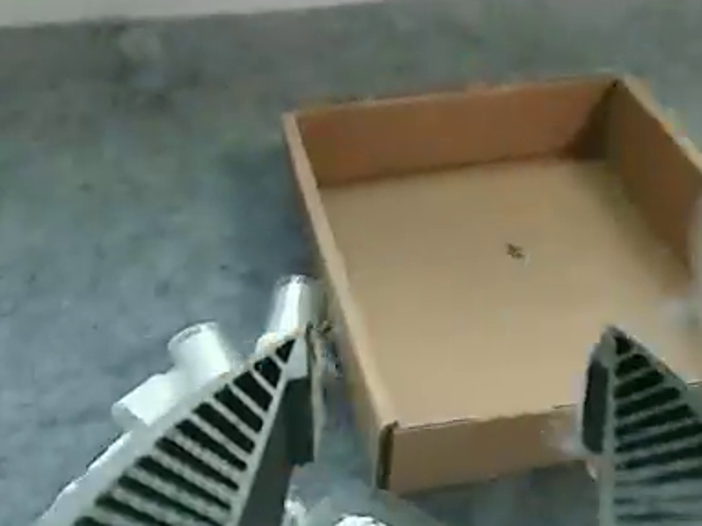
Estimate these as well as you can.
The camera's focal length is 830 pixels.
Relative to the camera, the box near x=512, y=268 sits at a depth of 12.5 in.
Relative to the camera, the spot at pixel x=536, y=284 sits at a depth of 12.3 in.
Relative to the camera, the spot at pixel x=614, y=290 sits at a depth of 12.2 in.
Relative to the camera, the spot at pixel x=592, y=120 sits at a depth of 14.4 in.
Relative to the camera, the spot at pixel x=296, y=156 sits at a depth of 11.9 in.
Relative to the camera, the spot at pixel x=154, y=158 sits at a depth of 14.2 in.
